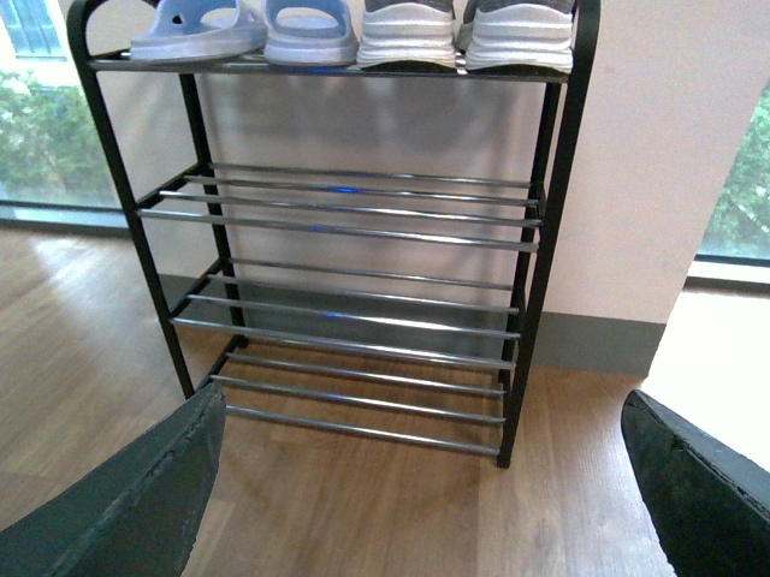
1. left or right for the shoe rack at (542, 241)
right
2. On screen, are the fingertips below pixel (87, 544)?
No.
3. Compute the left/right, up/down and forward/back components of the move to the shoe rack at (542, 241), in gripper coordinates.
152 millimeters to the right / 130 millimeters down / 381 millimeters forward.
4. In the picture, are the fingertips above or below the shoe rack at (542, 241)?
Below.
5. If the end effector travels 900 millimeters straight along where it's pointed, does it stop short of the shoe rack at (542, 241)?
No.
